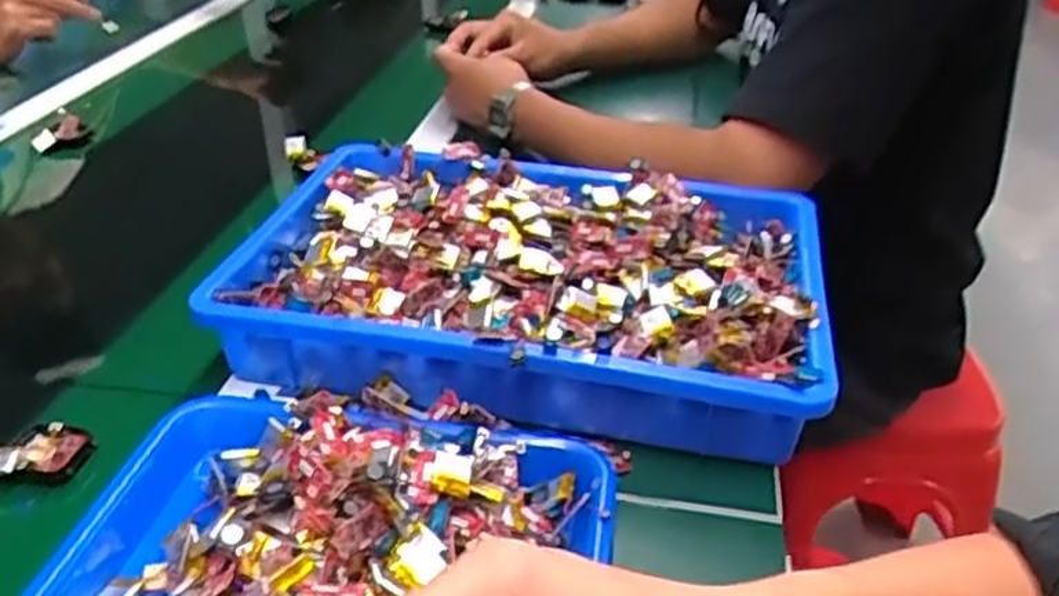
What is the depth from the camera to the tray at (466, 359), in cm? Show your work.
Opposite edges: (195, 288), (836, 371)
Actual size across the view ≈ 44.5 cm
Size in the image = sqrt((836 - 195)^2 + (371 - 288)^2) = 646 px
Focal length ≈ 870 px
Distance from the camera = focal length * actual size / size in the image = 870 * 44.5 / 646 = 59.9 cm
